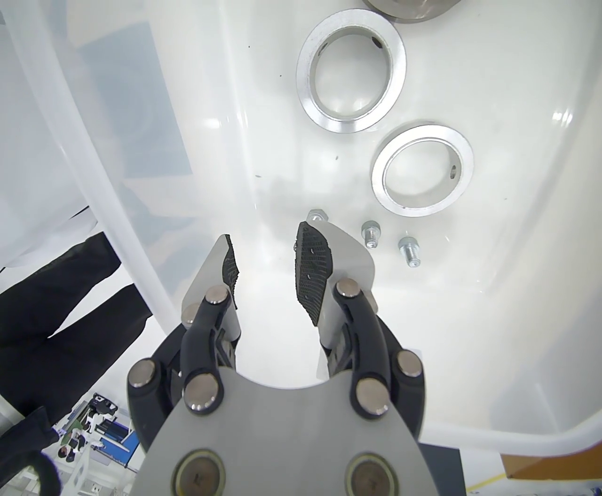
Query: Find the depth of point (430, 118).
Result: The depth is 111 mm.
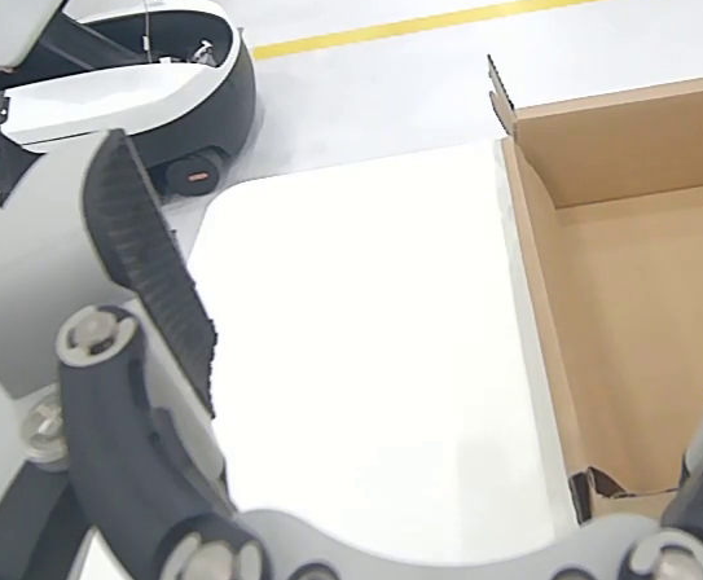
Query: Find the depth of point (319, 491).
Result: The depth is 341 mm.
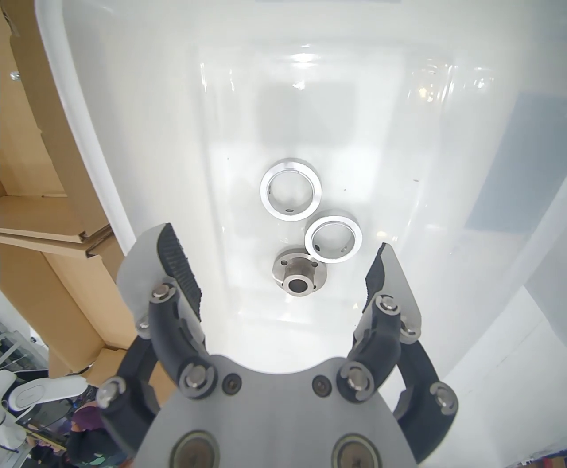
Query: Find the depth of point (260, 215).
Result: The depth is 197 mm.
